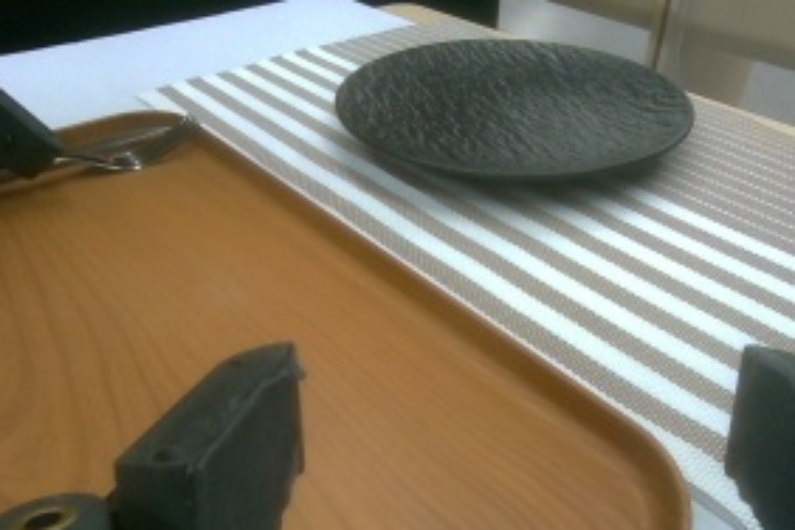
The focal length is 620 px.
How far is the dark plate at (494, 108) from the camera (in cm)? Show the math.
Actual size ~ 20.4 cm
Opposite edges: (336, 101), (691, 117)
Apparent size = sqrt((691 - 336)**2 + (117 - 101)**2) = 355 px
Distance = focal length * actual size / apparent size = 620 * 20.4 / 355 = 35.6 cm
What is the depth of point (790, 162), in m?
0.358
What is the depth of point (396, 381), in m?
0.216
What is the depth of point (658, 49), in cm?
176.7
